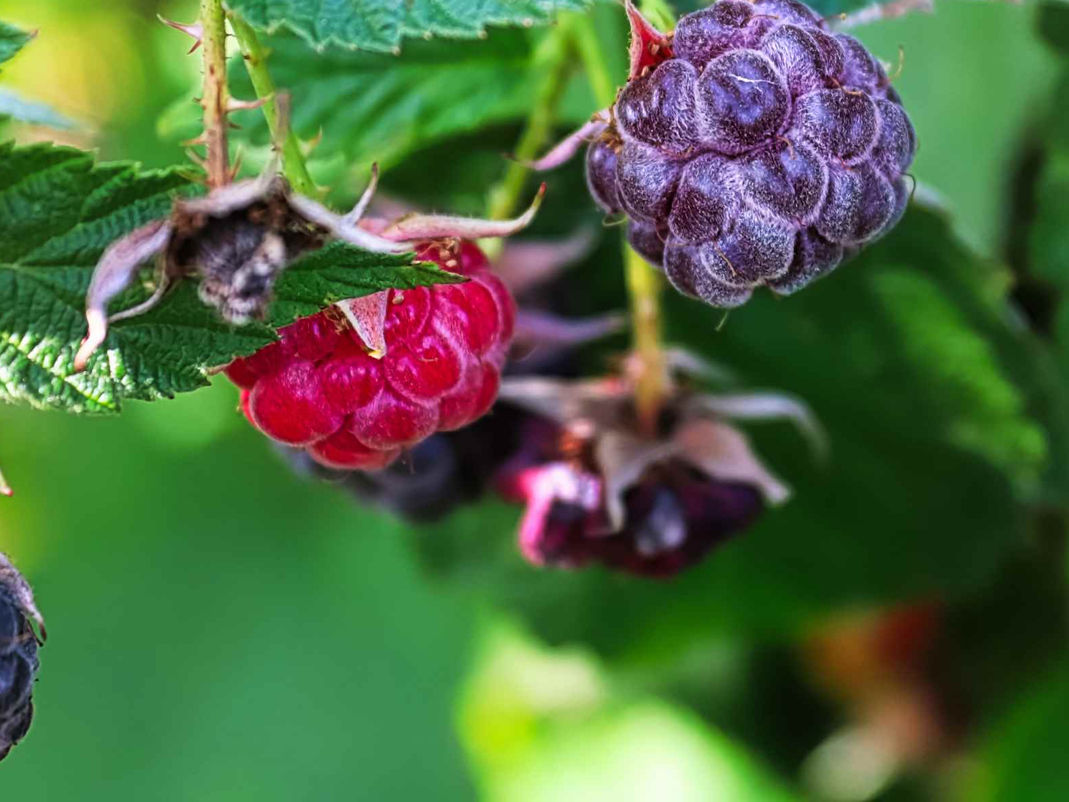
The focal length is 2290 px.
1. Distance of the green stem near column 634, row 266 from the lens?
The green stem near column 634, row 266 sits about 11.5 cm away.
